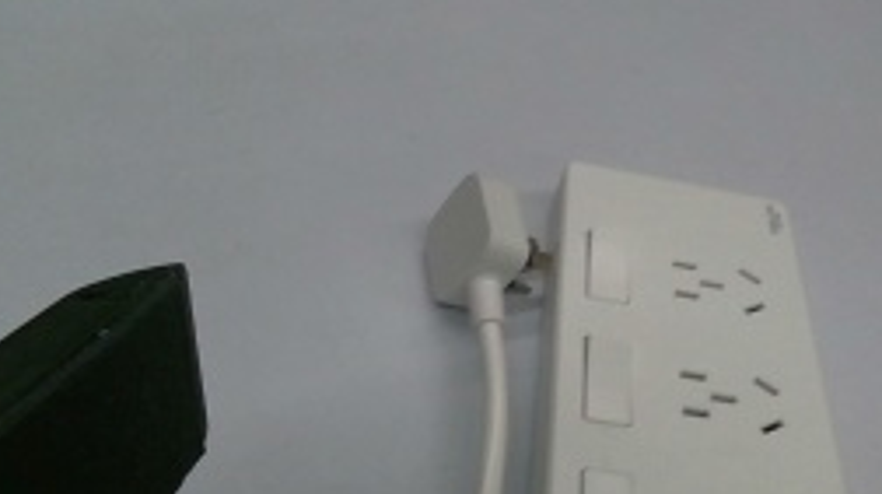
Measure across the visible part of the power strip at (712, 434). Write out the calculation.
Actual span ≈ 8.7 cm
Edge pixels: (540, 434), (831, 434)
Apparent span = 831 - 540 = 291 px
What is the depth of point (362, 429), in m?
0.23
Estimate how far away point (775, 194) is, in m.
0.33
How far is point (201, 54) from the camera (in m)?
0.32
